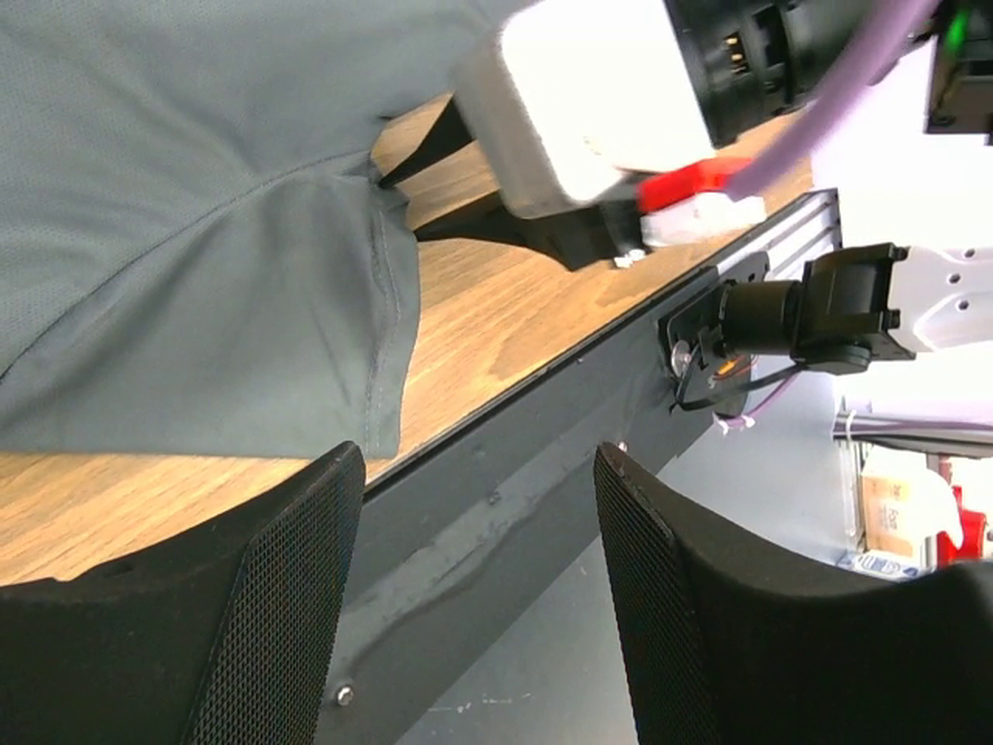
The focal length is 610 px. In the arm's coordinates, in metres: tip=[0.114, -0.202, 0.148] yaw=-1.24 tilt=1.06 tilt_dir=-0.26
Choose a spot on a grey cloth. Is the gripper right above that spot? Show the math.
Grey cloth: pixel (211, 294)
Going straight down, the gripper lands at: (246, 411)
Offset right in the picture ~ -0.013 m
Offset up in the picture ~ 0.047 m
Picture right, in the arm's axes = (cos(yaw), sin(yaw)) = (cos(-1.24), sin(-1.24)) = (0.325, -0.946)
Picture up, in the arm's axes = (-sin(yaw), cos(yaw)) = (0.946, 0.325)
Move = offset right * picture right + offset up * picture up = -0.013 * (0.325, -0.946) + 0.047 * (0.946, 0.325) = (0.040, 0.028) m
New position = tip + move = (0.114, -0.202) + (0.040, 0.028) = (0.154, -0.174) m
Distance to move = sqrt(0.040**2 + 0.028**2) = 0.049 m
Lined up (within 0.02 m)? 0.049 >= 0.02, so no
